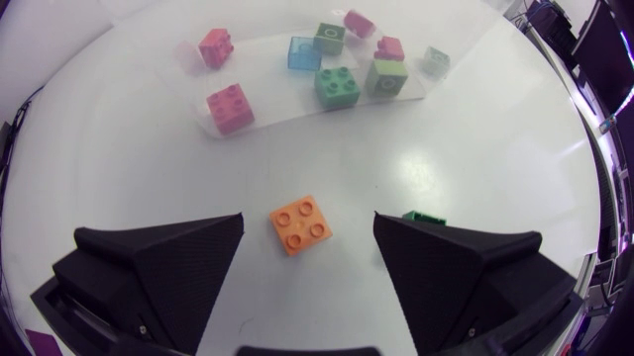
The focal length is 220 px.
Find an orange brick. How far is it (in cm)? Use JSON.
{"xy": [300, 224], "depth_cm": 14.1}
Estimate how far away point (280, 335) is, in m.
0.125
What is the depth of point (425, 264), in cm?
6.2
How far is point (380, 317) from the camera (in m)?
0.132
